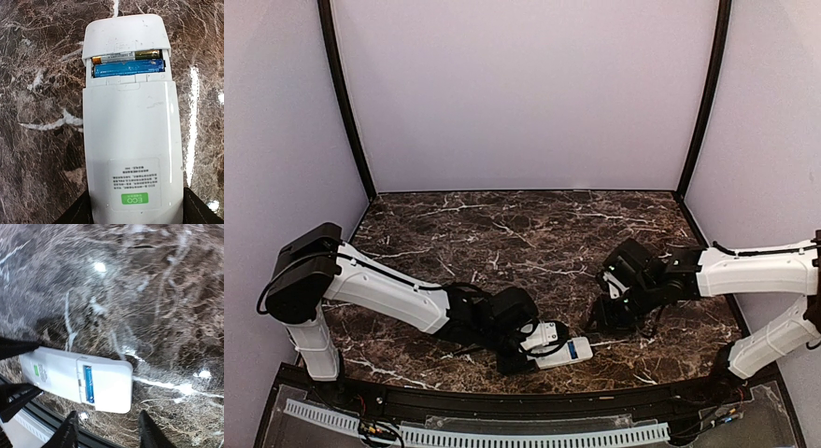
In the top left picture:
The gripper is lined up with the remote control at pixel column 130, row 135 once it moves 4 millimeters left and 41 millimeters up.
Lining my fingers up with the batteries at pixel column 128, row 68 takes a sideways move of 6 millimeters left.
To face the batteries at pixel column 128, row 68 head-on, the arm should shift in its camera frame up.
